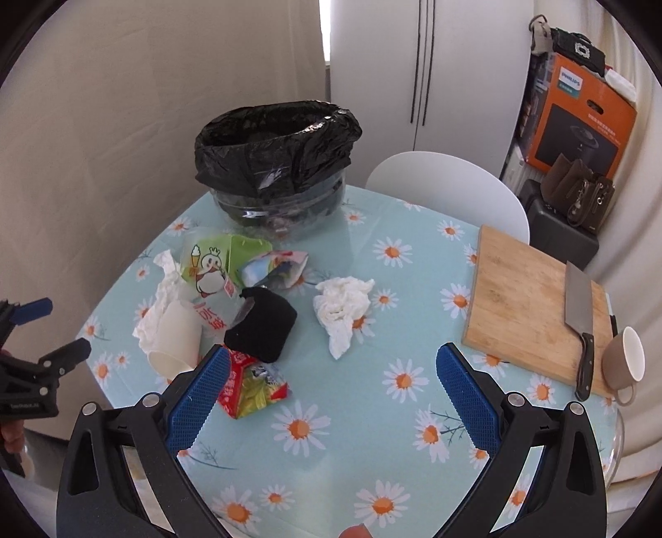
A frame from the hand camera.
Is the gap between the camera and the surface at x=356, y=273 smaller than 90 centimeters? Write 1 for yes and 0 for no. 1
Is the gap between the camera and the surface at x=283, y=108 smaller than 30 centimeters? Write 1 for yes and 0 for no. 0
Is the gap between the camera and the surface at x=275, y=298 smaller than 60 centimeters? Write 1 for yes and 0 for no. 1
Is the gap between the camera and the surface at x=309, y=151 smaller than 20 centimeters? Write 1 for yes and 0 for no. 0
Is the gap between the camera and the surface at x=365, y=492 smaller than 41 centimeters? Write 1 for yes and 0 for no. 1
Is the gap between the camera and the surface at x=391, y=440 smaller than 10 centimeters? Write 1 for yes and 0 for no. 0
